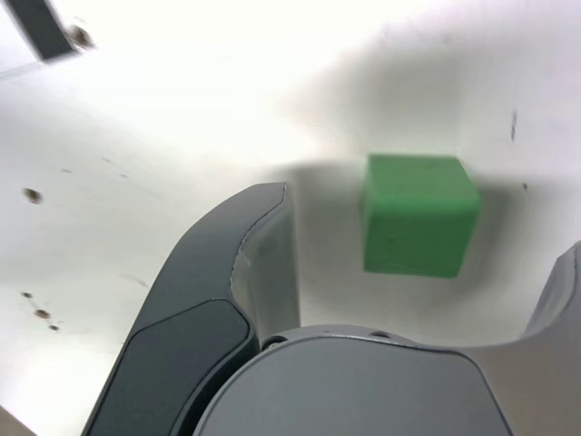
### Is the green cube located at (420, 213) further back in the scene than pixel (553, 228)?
No

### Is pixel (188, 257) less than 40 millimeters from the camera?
No

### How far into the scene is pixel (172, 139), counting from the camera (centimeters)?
Roughly 17.5 centimeters

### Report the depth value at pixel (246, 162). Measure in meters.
Roughly 0.177 meters

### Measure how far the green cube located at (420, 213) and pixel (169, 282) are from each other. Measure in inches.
Roughly 3.8 inches

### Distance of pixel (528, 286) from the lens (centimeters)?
Roughly 19.8 centimeters

